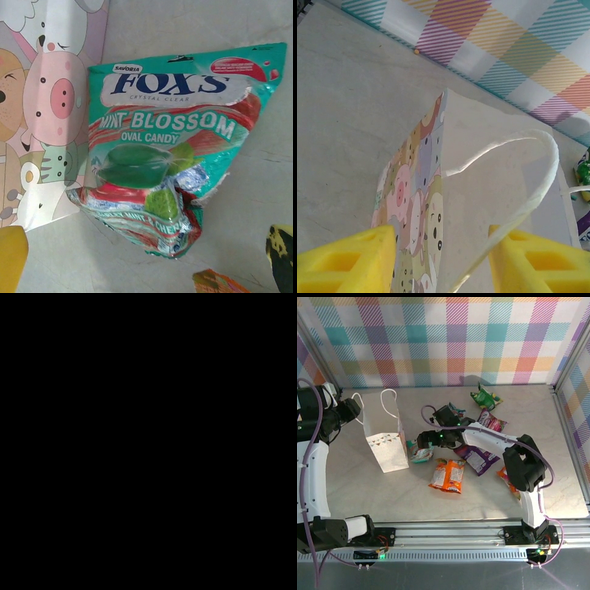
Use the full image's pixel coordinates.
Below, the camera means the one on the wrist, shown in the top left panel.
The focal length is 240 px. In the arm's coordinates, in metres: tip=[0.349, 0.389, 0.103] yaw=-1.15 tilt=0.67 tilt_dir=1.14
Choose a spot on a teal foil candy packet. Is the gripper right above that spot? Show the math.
Teal foil candy packet: at (163, 153)
Going straight down, the gripper lands at: (171, 220)
Gap right in the picture ≈ -0.005 m
Gap up in the picture ≈ 0.034 m
Picture right, in the arm's axes = (cos(yaw), sin(yaw)) = (cos(-1.15), sin(-1.15)) = (0.408, -0.913)
Picture up, in the arm's axes = (-sin(yaw), cos(yaw)) = (0.913, 0.408)
Move = gap right × picture right + gap up × picture up = -0.005 × (0.408, -0.913) + 0.034 × (0.913, 0.408) = (0.029, 0.018) m
Goal = tip + move = (0.349, 0.389) + (0.029, 0.018) = (0.378, 0.407) m
Length of the move = √(0.029² + 0.018²) = 0.034 m
Lined up (within 0.02 m)? 0.034 ≥ 0.02, so no
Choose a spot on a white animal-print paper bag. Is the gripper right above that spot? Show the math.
White animal-print paper bag: at (22, 123)
Going straight down, the gripper lands at: (171, 220)
Gap right in the picture ≈ -0.095 m
Gap up in the picture ≈ 0.054 m
Picture right, in the arm's axes = (cos(yaw), sin(yaw)) = (cos(-1.15), sin(-1.15)) = (0.408, -0.913)
Picture up, in the arm's axes = (-sin(yaw), cos(yaw)) = (0.913, 0.408)
Move = gap right × picture right + gap up × picture up = -0.095 × (0.408, -0.913) + 0.054 × (0.913, 0.408) = (0.011, 0.109) m
Goal = tip + move = (0.349, 0.389) + (0.011, 0.109) = (0.360, 0.498) m
Length of the move = √(0.011² + 0.109²) = 0.110 m
Lined up (within 0.02 m)? 0.110 ≥ 0.02, so no
